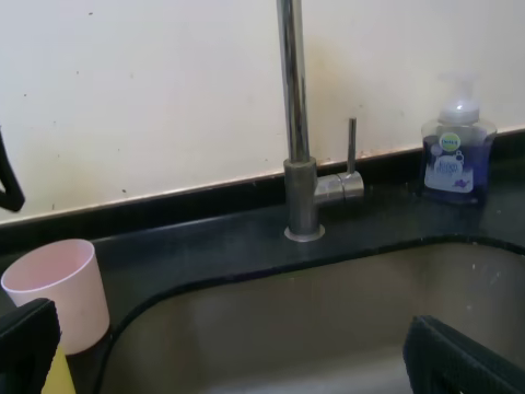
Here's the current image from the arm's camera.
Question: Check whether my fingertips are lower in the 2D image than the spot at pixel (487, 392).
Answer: No.

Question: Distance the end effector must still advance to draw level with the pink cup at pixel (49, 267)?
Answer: 19.6 cm.

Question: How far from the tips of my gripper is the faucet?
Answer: 34.8 cm.

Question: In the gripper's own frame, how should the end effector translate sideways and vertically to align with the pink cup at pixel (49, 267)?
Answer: 17.7 cm left and 14.1 cm down.

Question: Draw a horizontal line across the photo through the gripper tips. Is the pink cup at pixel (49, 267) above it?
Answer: Yes.

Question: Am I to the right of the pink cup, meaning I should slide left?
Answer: Yes.

